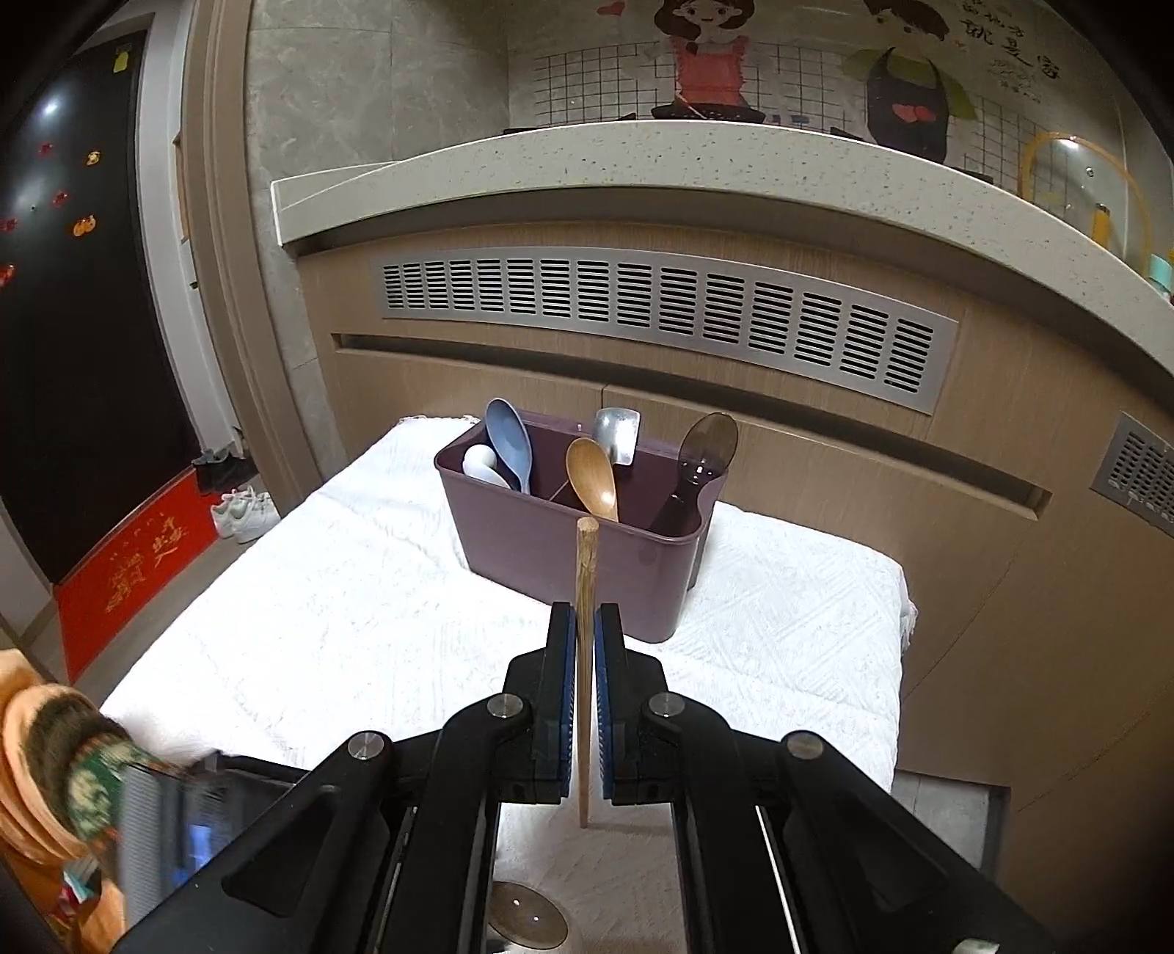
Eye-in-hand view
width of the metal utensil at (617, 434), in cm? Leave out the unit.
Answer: 3.3
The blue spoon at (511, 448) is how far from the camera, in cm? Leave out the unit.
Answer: 34.4
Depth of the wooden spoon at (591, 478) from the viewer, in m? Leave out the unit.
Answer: 0.291
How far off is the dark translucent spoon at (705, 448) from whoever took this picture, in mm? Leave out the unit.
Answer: 269
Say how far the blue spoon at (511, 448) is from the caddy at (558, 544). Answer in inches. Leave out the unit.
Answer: 4.0
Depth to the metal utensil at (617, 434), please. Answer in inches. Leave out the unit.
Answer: 12.0
